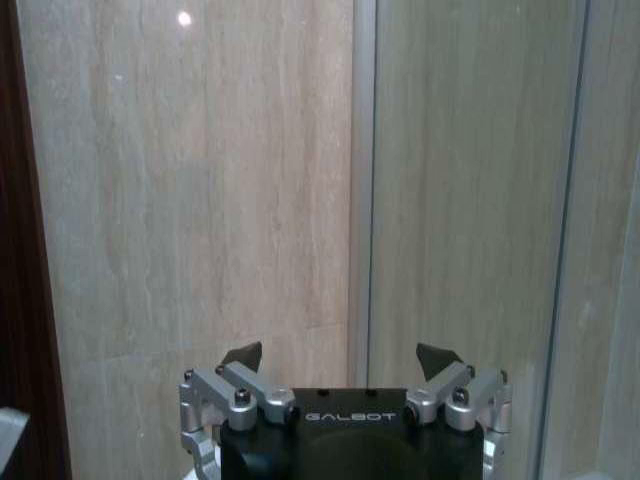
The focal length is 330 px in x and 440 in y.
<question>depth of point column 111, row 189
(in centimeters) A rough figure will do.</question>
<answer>Approximately 50 centimeters.</answer>
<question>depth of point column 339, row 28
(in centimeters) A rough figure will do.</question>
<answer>Approximately 57 centimeters.</answer>
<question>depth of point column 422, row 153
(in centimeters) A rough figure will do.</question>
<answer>Approximately 47 centimeters.</answer>
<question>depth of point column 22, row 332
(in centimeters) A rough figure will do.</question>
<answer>Approximately 47 centimeters.</answer>
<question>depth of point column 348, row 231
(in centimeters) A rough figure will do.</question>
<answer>Approximately 63 centimeters.</answer>
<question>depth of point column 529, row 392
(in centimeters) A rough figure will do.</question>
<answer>Approximately 30 centimeters.</answer>
